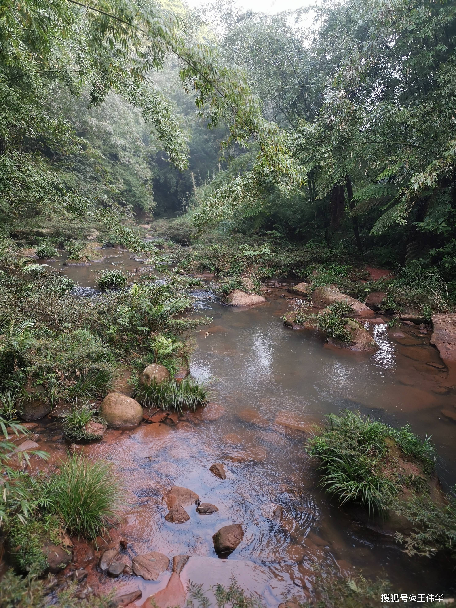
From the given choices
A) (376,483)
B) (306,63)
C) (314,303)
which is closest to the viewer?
(376,483)

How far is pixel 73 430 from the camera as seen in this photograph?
3.66 metres

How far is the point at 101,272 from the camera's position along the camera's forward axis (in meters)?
11.1

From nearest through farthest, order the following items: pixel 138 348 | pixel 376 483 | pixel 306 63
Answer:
pixel 376 483, pixel 138 348, pixel 306 63

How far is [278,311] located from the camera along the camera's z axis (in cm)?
955

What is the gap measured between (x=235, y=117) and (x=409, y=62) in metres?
8.21

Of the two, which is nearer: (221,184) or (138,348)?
(138,348)

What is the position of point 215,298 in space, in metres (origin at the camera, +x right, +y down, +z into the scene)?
(-0.44, -0.19, 10.78)

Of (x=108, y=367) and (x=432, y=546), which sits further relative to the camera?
(x=108, y=367)

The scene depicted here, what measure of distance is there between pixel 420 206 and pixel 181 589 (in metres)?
11.1

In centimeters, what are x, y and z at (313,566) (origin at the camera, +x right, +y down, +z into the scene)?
(71, 218, 247)

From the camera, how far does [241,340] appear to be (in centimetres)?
747

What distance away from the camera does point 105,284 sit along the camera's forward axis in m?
10.2

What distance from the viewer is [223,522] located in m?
2.88

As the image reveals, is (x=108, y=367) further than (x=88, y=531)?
Yes

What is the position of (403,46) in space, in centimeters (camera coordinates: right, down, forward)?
(521, -766, 884)

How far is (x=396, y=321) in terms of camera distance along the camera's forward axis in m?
7.95

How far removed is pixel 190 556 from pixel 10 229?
48.3 ft

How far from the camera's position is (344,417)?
4.30 meters

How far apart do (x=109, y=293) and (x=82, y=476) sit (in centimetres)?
424

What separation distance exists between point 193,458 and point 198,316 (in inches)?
217

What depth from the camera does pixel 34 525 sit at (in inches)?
86.4

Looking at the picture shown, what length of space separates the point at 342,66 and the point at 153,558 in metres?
11.8
